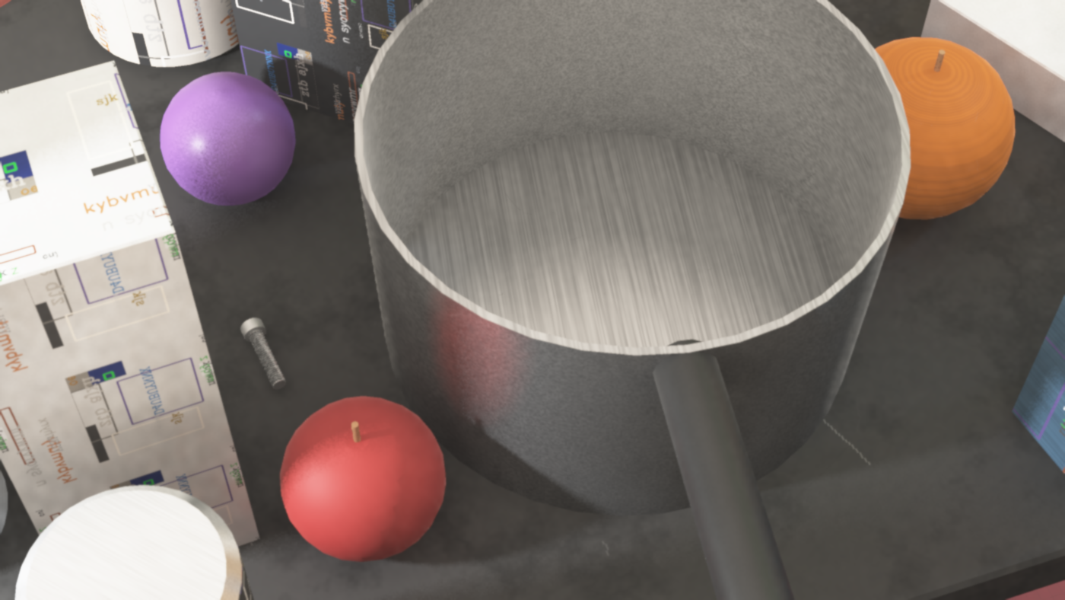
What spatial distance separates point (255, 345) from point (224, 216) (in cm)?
7.5

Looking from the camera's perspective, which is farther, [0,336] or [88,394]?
[88,394]

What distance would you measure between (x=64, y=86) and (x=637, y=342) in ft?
0.87

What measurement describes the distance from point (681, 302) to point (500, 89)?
11.8 cm

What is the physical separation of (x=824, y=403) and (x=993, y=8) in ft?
0.73

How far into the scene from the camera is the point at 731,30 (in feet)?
2.22

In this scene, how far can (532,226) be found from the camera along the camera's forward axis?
71.2 centimetres

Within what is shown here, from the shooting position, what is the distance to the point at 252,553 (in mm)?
625

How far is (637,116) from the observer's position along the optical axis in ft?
2.40

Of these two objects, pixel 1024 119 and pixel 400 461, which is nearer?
pixel 400 461

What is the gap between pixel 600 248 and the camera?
0.70 m

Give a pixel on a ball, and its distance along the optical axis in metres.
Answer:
(227, 138), 0.679 metres

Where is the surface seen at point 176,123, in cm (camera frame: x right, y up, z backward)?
(-14.7, 7.3, -68.5)

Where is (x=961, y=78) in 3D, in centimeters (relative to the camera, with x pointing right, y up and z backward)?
(17.4, 9.0, -67.3)

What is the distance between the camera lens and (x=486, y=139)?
720 mm

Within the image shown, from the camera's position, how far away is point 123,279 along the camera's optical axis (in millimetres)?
482

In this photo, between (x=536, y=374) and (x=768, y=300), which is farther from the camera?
(x=768, y=300)

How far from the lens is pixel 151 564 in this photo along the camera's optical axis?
1.599 ft
